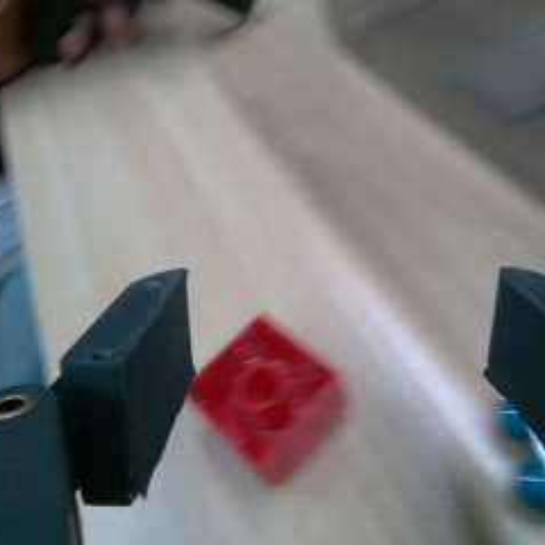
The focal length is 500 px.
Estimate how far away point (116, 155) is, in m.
0.244
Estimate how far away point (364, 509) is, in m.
0.126
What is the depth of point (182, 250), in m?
0.195
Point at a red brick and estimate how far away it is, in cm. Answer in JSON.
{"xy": [269, 393], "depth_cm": 13.6}
